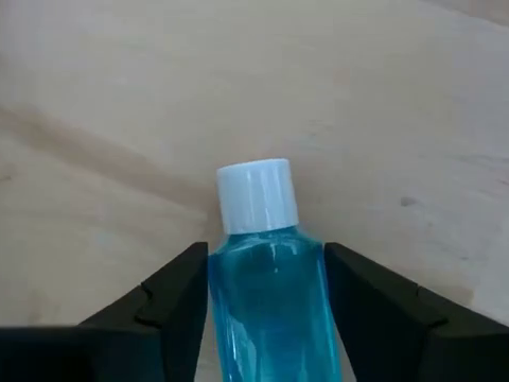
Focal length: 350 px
[request] To widen the gap from the small blue bottle seen at (277,345), which vertical direction should the gripper move in the picture?
[reply] up
[request] Tell me the move, in the camera's own directions (left/right, up/down, forward/back), that brings the small blue bottle seen at (277,345) to where the white cap seen at (258,205) is.
[reply] left 1 centimeter / up 4 centimeters / forward 0 centimeters
